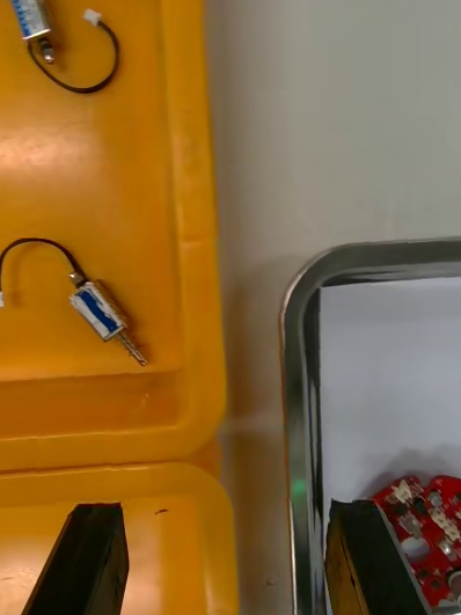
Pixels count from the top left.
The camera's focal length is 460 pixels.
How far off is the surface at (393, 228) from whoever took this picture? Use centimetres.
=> 25.2 centimetres
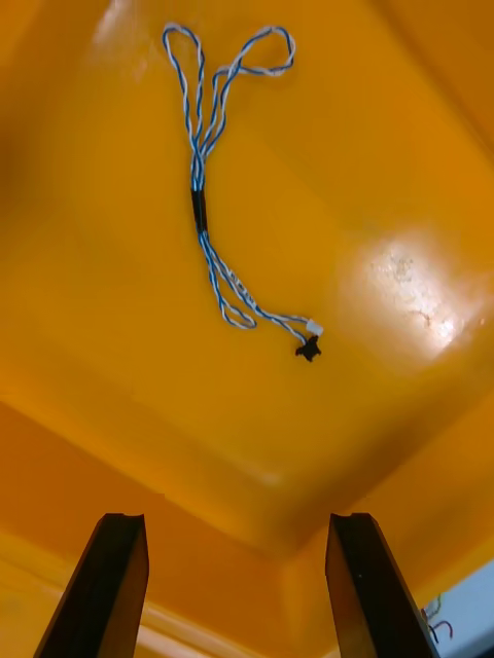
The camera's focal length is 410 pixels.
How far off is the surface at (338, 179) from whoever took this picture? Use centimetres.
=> 19.2 centimetres
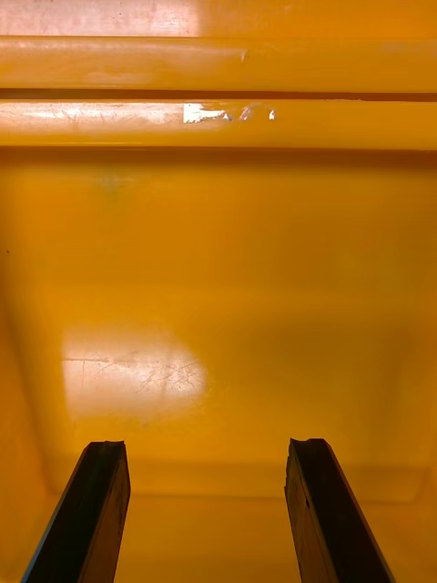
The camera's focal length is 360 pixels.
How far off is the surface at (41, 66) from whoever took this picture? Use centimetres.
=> 11.6 centimetres
